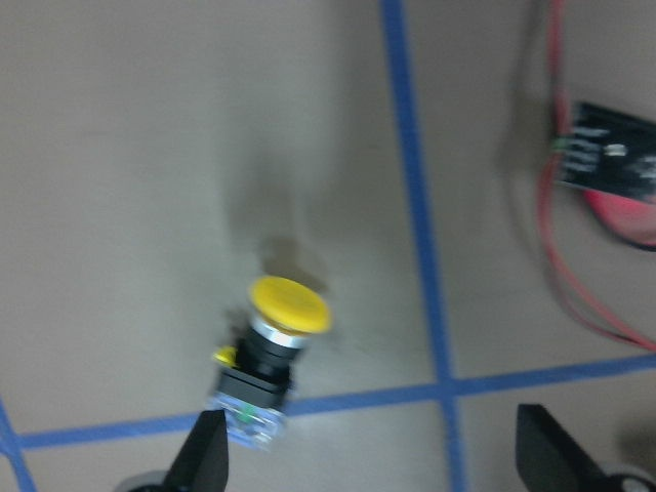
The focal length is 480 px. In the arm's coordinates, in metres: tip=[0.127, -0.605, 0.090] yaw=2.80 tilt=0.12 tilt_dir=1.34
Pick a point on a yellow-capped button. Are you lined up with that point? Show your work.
Yellow-capped button: pixel (283, 301)
Going straight down, the gripper lands at: (352, 312)
Error right in the image ≈ -0.036 m
Error up in the image ≈ 0.014 m
Image right, in the arm's axes = (cos(yaw), sin(yaw)) = (cos(2.80), sin(2.80)) = (-0.942, 0.335)
Image up, in the arm's axes = (-sin(yaw), cos(yaw)) = (-0.335, -0.942)
Move = error right × image right + error up × image up = -0.036 × (-0.942, 0.335) + 0.014 × (-0.335, -0.942) = (0.029, -0.025) m
New position = tip + move = (0.127, -0.605) + (0.029, -0.025) = (0.156, -0.630) m
Distance to move = √(0.029² + (-0.025)²) = 0.038 m
Lined up (within 0.02 m)? 0.038 ≥ 0.02, so no
